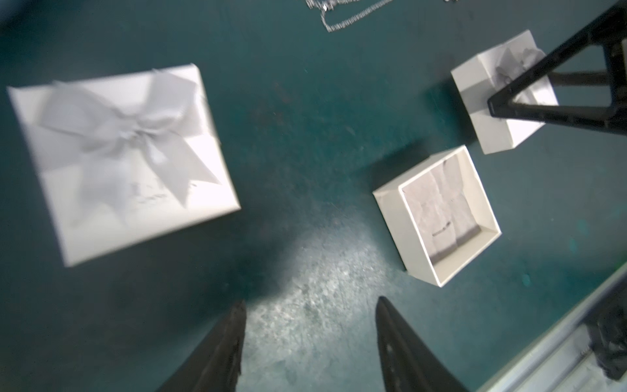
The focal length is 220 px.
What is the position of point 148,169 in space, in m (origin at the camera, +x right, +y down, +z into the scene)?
(-0.073, -0.008, 0.100)

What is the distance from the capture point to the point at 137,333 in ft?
0.405

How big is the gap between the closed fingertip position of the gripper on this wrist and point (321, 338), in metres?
0.076

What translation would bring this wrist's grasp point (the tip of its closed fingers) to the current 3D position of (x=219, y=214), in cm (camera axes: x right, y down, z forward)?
(-4.5, -3.9, 1.5)

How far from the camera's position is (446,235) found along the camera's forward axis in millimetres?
177

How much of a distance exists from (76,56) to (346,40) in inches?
7.12

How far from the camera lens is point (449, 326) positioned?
7.43 inches

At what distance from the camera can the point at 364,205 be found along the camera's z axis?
0.175 metres

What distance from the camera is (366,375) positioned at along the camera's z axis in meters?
0.162

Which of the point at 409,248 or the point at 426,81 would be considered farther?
the point at 426,81

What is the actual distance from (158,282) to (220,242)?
39 mm

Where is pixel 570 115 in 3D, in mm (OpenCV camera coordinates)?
(167, -44, 140)

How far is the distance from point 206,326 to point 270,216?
0.239 ft

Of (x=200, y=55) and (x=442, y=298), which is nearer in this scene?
(x=200, y=55)

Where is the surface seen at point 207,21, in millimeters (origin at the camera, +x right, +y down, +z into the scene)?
(-71, -108, 151)

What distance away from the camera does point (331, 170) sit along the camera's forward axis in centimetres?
16.9

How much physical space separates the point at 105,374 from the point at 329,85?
0.219m

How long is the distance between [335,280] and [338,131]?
0.106 meters

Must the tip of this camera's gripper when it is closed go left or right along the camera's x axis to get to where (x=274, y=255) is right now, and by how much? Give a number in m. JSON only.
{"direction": "left", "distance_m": 0.024}

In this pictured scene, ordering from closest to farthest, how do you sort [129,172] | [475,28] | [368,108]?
[129,172] < [368,108] < [475,28]

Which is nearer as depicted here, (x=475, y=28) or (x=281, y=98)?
(x=281, y=98)

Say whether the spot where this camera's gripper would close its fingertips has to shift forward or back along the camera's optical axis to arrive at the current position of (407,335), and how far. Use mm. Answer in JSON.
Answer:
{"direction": "back", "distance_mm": 24}

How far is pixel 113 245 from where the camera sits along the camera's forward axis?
9.4cm

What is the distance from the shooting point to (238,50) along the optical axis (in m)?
0.155

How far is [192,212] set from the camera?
0.105 m

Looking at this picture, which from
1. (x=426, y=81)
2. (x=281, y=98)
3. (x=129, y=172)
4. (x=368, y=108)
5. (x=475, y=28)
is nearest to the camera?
(x=129, y=172)

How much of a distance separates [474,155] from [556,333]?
0.195 metres
